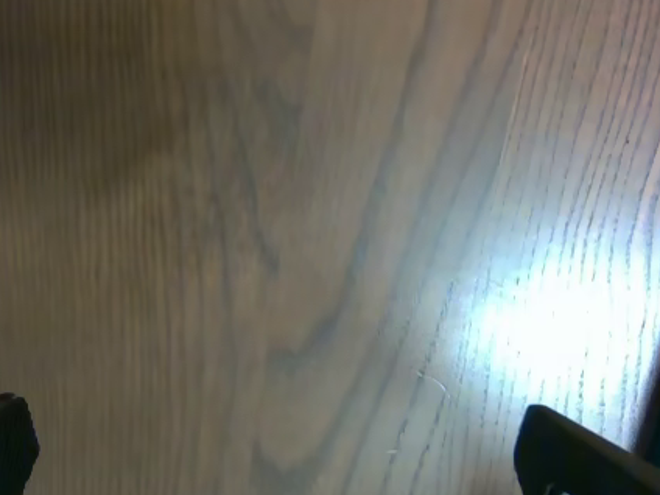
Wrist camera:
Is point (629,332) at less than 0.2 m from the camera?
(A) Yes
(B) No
(B)
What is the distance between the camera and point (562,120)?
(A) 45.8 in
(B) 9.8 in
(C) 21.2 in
(B)
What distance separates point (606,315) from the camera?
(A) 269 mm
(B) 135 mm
(A)
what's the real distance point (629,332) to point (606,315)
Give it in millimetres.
15 mm
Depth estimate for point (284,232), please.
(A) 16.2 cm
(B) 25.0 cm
(B)
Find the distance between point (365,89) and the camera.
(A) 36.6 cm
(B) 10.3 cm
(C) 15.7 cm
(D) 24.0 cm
(D)
